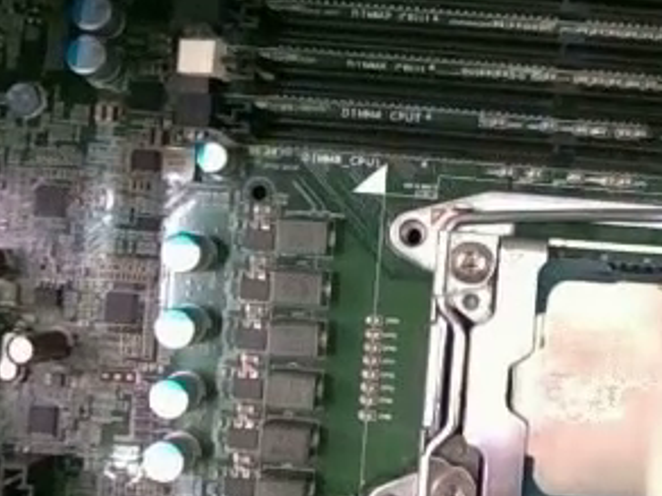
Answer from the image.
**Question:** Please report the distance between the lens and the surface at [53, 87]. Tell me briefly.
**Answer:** Close to 198 millimetres.

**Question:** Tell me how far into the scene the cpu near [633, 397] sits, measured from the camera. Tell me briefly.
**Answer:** Maybe 169 millimetres.

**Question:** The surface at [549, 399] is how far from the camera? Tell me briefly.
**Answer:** Its depth is about 172 millimetres.

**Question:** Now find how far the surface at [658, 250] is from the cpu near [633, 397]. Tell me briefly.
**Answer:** Just about 30 millimetres.

